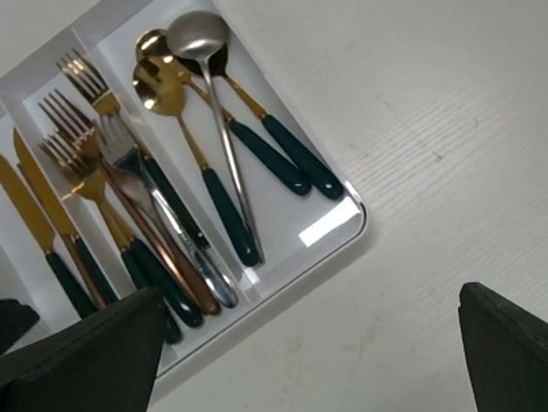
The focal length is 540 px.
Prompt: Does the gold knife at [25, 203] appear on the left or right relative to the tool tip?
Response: left

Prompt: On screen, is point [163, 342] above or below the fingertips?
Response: below

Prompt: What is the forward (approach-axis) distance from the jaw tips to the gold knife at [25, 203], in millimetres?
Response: 216

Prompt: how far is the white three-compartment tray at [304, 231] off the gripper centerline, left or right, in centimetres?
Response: left: 1.3

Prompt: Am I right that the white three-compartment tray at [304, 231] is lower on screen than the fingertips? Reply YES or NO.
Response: NO

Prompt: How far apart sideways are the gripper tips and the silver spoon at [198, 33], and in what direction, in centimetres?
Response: left: 9.5

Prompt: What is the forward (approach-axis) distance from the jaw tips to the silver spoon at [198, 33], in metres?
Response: 0.301

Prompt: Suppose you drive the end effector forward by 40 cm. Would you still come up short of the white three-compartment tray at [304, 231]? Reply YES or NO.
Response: NO

